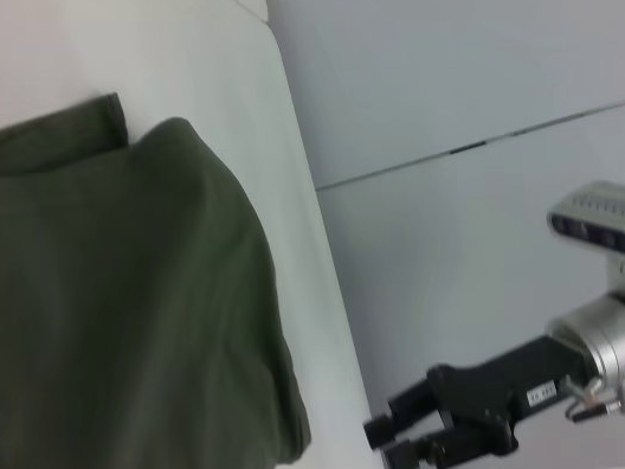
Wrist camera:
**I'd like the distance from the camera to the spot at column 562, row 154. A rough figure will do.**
It's roughly 78 centimeters from the lens.

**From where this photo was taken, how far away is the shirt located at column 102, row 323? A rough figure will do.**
Its depth is about 33 centimeters.

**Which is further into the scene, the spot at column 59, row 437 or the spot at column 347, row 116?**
The spot at column 347, row 116 sits farther back.

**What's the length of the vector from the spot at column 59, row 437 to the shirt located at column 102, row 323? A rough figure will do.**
It comes to 6 centimeters.

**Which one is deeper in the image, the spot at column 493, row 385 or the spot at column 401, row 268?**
The spot at column 401, row 268 is farther.

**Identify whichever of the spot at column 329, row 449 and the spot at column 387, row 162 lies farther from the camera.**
The spot at column 387, row 162, it's more distant.

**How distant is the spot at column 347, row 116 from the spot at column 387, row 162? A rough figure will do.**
approx 7 centimeters

